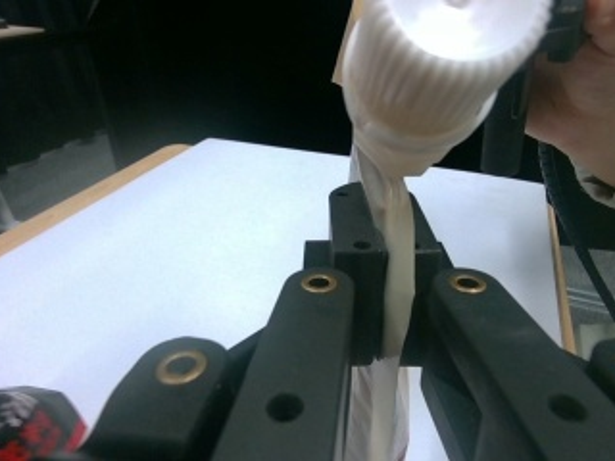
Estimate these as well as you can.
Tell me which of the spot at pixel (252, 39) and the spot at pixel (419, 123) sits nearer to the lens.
The spot at pixel (419, 123)
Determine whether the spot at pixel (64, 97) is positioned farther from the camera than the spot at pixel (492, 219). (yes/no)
Yes
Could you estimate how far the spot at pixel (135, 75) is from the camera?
1385 mm
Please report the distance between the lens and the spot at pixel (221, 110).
1293 mm
